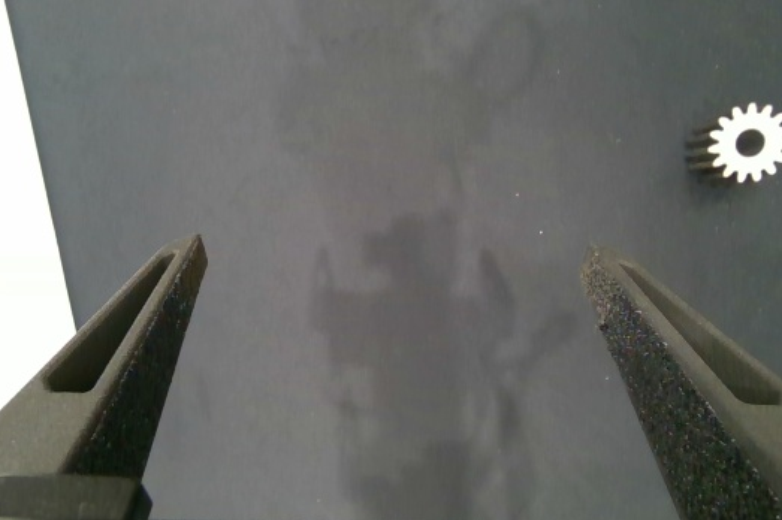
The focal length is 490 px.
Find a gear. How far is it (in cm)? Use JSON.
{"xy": [739, 147], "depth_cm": 27.8}
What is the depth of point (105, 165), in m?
0.34
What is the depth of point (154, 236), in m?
0.34
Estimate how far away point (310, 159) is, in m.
0.32
